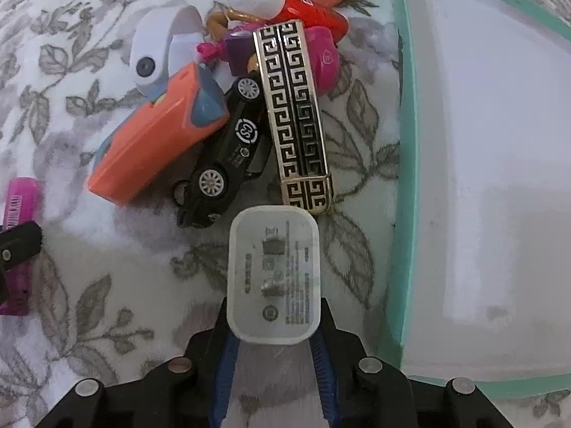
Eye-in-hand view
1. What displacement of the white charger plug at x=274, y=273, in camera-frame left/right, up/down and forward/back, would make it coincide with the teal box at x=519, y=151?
147mm to the right, then 58mm up, then 47mm forward
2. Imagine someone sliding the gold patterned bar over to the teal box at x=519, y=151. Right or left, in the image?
Right
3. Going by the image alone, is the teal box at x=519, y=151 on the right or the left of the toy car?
Right
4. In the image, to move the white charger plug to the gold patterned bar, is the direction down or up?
Up
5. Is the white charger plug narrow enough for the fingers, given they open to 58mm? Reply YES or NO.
YES
